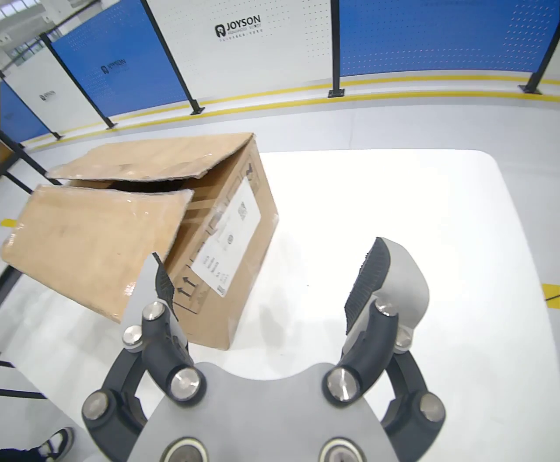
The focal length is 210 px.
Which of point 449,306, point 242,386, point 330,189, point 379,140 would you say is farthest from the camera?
point 379,140

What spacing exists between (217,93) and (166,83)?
0.505 meters

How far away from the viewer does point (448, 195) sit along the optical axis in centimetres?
33.8

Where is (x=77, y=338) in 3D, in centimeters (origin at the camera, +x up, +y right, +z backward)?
(-17.7, -34.1, -34.2)

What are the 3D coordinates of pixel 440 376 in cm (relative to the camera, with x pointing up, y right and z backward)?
(-15.3, 17.6, -22.1)

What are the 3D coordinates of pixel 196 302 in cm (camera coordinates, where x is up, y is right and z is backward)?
(-6.8, -8.0, -20.9)

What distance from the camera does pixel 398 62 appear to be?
60.43 inches

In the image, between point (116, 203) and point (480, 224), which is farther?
point (480, 224)

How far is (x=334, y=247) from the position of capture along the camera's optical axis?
0.332 meters

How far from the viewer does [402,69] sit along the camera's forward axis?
1.561 metres

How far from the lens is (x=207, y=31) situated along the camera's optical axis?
1.721 metres

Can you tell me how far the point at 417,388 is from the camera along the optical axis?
0.070m

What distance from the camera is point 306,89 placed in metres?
1.937

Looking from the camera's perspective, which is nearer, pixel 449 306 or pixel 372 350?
pixel 372 350

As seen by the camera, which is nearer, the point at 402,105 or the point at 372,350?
the point at 372,350

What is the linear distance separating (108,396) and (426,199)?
0.422 metres

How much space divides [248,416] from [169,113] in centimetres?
292.0

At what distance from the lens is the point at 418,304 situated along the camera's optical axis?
73mm

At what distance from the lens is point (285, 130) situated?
1.714 metres

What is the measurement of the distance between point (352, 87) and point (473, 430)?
2.249 metres

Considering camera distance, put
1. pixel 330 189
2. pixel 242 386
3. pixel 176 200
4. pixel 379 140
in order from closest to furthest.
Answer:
1. pixel 242 386
2. pixel 176 200
3. pixel 330 189
4. pixel 379 140

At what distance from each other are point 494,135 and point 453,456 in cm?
178.8

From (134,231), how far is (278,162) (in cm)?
35.5
